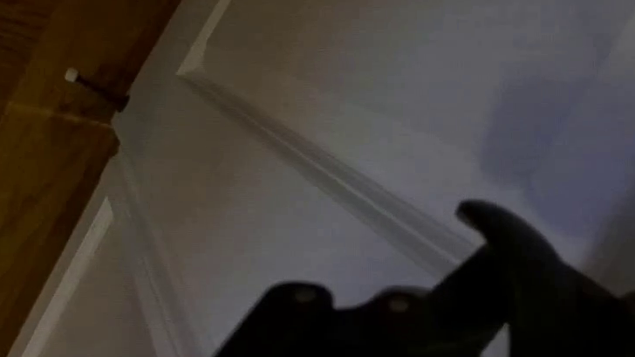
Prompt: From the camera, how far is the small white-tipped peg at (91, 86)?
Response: 92.1 centimetres, roughly.

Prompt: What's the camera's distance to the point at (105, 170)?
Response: Looks like 95.1 centimetres.

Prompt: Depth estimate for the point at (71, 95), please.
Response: Looks like 92.2 centimetres.

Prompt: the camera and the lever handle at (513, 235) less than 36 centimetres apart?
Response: Yes.

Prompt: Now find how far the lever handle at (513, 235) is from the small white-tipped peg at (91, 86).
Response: Roughly 85.5 centimetres in a straight line.

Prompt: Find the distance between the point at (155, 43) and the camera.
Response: Estimated at 94.2 centimetres.

